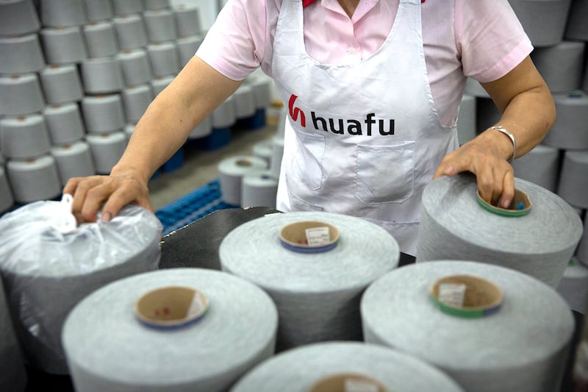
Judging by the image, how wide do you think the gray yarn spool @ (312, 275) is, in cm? ~17.7 cm.
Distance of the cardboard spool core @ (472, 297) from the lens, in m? ~0.848 m.
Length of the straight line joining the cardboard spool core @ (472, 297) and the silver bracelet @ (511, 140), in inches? ~11.0 in.
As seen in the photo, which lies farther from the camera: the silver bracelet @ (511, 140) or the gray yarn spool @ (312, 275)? The silver bracelet.
